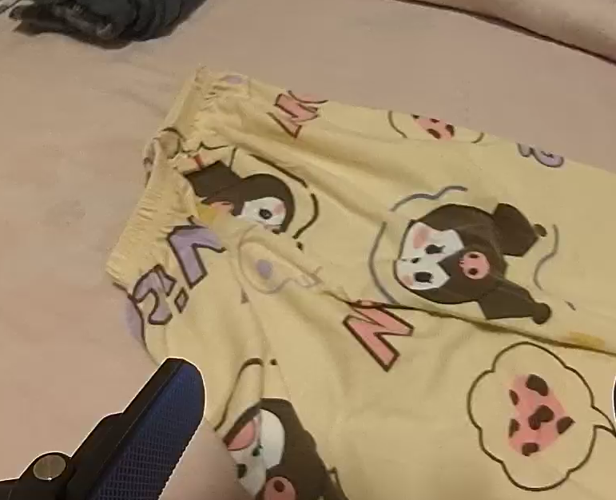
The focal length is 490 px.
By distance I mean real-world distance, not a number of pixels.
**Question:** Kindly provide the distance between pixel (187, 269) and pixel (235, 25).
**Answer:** ~12.8 inches.

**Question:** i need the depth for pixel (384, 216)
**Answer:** ~13.4 inches.

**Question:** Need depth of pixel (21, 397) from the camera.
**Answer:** ~9.6 inches.

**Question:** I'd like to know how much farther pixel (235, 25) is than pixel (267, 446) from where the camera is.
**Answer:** ~10.2 inches.

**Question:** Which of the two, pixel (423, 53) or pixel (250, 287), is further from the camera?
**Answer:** Pixel (423, 53).

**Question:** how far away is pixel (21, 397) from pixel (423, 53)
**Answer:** ~18.7 inches.

